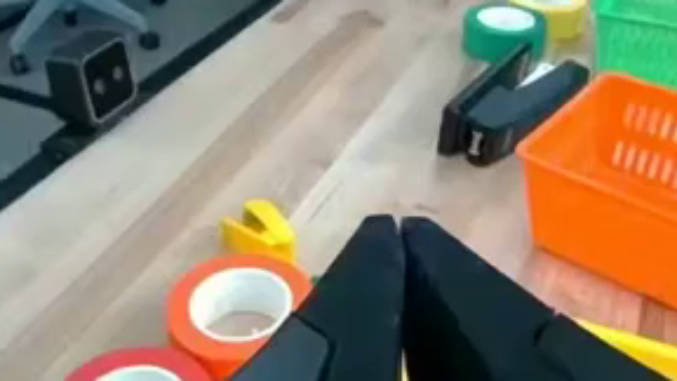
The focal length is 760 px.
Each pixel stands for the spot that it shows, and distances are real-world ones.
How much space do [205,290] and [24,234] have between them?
0.119 m

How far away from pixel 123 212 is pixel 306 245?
0.325ft

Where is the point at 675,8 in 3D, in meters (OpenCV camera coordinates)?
(0.254, -0.137, 0.566)

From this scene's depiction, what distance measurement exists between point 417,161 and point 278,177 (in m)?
0.081

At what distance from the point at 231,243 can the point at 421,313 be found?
0.295m

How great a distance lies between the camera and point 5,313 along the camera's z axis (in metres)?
0.343

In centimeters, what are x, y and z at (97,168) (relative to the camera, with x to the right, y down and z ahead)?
(-13.7, -1.3, 43.7)

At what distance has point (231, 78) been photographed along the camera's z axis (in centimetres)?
52.6

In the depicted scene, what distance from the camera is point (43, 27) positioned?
2.426 m

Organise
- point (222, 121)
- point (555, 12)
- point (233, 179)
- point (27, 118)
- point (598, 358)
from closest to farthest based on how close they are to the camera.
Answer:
point (598, 358) → point (233, 179) → point (222, 121) → point (555, 12) → point (27, 118)

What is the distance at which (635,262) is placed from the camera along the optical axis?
349 millimetres

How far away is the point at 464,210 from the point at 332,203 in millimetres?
70

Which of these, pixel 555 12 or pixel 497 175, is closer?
pixel 497 175

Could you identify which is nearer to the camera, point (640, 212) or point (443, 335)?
point (443, 335)

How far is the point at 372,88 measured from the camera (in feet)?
1.703

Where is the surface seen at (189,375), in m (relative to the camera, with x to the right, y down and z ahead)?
(-0.055, 0.068, 0.292)

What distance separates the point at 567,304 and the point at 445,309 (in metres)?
0.290

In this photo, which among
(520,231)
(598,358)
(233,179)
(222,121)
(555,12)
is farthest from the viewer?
(555,12)

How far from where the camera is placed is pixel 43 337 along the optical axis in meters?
0.334

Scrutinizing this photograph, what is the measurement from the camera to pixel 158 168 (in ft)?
1.438

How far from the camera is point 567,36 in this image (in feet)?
1.923

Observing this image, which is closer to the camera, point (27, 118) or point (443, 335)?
point (443, 335)

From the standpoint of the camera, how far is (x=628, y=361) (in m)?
0.069
